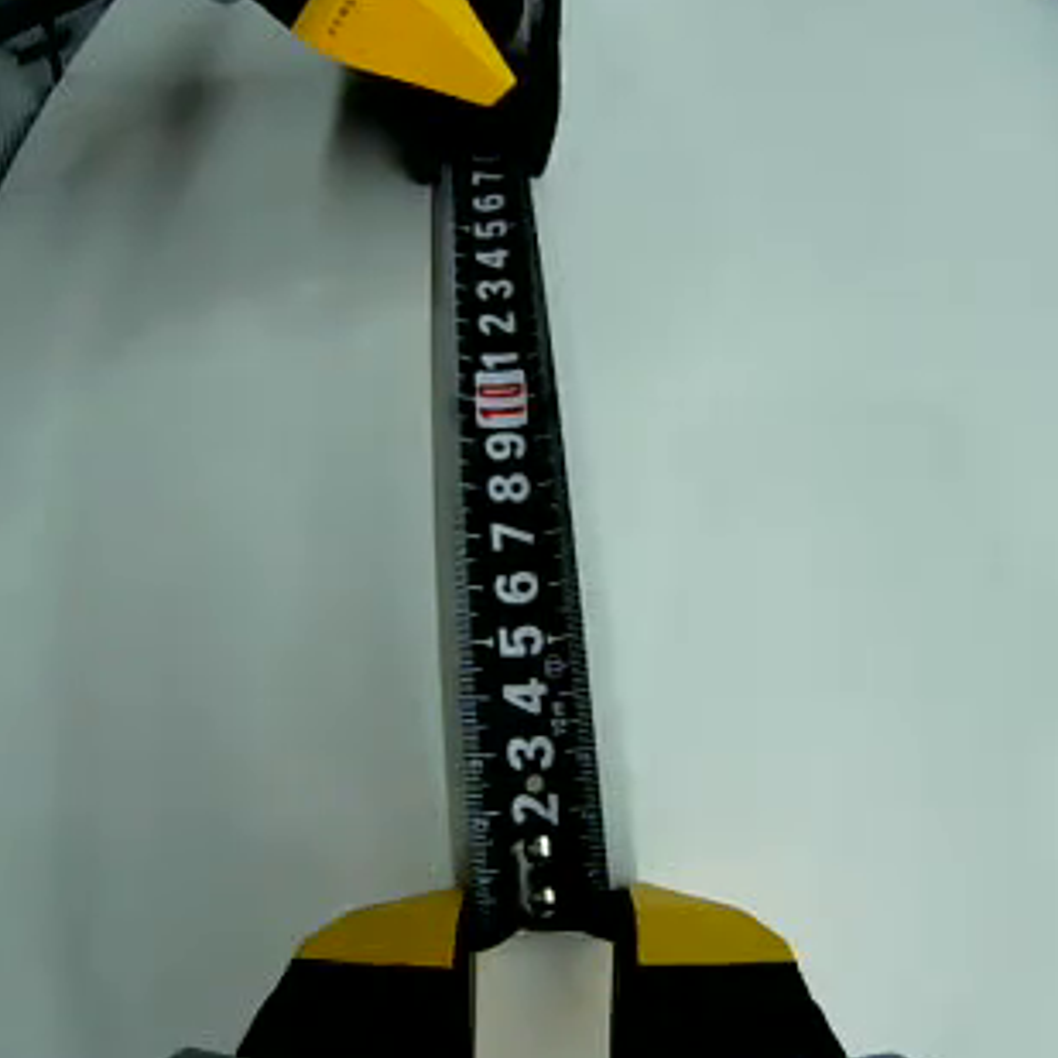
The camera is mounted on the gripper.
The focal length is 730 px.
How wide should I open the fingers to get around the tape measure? 2.3cm
